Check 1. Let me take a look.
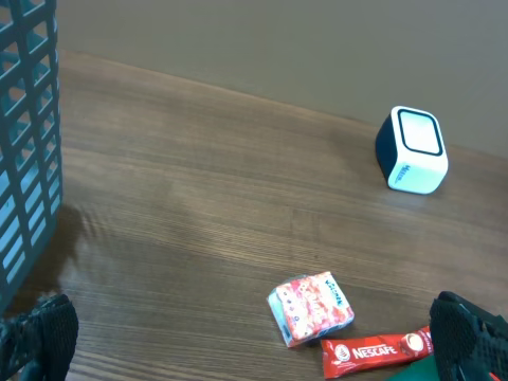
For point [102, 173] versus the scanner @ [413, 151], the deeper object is the scanner @ [413, 151].
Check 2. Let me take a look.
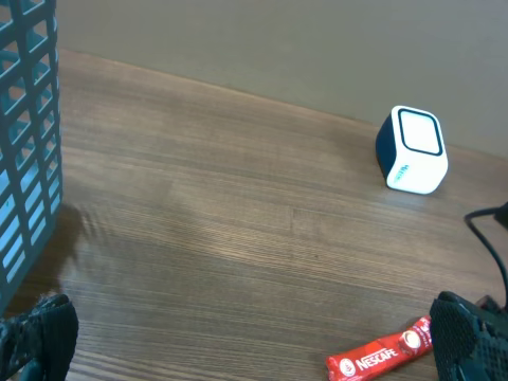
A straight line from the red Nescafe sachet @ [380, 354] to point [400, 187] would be 0.29 m long.
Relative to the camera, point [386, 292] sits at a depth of 0.40 m.
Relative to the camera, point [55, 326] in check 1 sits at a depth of 0.08 m.
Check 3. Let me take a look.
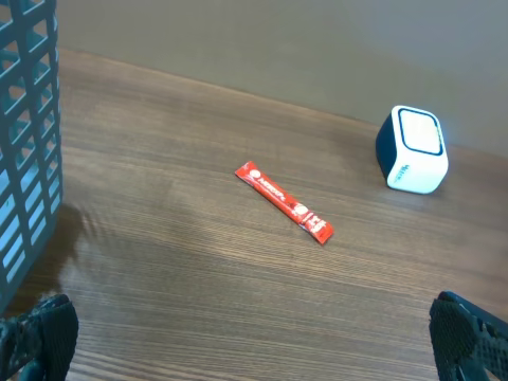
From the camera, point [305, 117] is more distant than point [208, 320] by 0.31 m.
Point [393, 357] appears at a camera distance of 0.34 m.
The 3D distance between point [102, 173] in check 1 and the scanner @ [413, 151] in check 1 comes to 0.44 m.
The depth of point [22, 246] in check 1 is 0.27 m.
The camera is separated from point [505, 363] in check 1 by 0.07 m.
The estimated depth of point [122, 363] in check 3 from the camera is 0.29 m.
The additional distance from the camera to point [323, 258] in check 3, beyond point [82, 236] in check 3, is 0.06 m.
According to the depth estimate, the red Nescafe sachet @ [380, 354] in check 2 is 0.33 m from the camera.
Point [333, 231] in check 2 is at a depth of 0.45 m.
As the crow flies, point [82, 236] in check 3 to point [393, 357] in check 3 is 0.34 m.
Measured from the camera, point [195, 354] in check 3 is 0.30 m away.
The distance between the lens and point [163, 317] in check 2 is 0.32 m.
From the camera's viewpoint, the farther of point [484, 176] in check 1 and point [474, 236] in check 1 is point [484, 176] in check 1.
